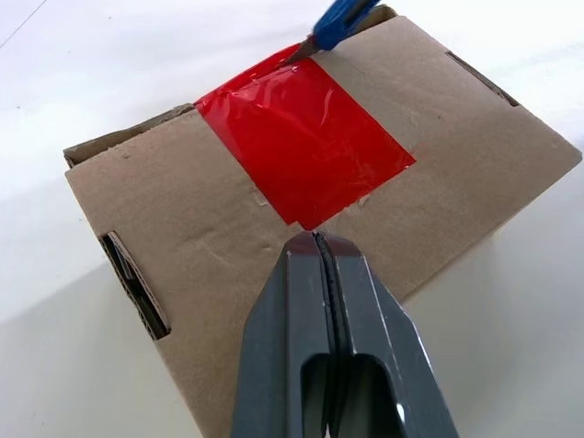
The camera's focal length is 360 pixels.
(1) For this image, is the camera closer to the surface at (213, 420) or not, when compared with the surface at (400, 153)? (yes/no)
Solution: yes
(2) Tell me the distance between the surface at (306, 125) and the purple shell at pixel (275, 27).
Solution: not in frame
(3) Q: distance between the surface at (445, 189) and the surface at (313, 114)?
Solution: roughly 0.052 meters
